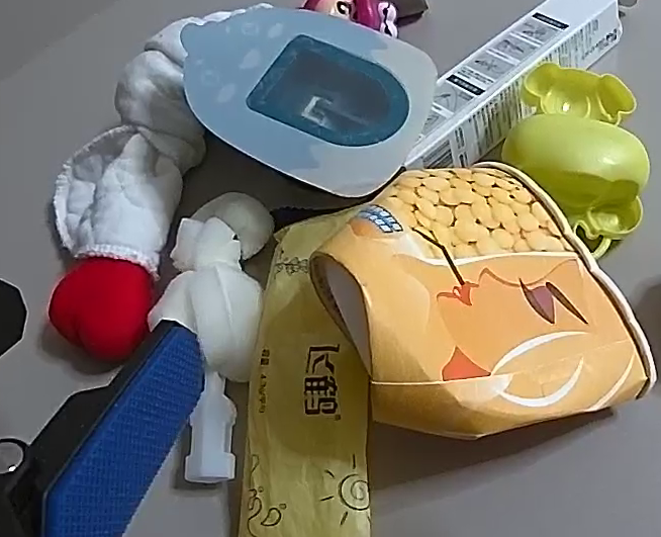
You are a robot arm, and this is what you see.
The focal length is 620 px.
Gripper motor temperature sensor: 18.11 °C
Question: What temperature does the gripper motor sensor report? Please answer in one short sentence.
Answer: The gripper motor sensor reports 18.11 °C.

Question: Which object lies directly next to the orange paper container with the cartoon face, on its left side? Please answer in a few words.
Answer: The yellow printed wrapper

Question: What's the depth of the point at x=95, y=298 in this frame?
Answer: 22.8 centimetres

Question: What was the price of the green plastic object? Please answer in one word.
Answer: Unknown

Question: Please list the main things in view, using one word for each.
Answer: Cloth, lid, box, toy, wrapper, container

